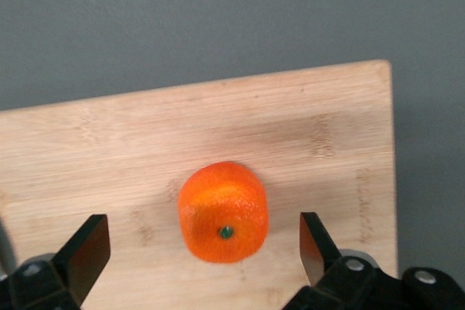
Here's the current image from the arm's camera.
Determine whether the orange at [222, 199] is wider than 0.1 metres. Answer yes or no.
No
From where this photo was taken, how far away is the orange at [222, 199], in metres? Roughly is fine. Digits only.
0.22
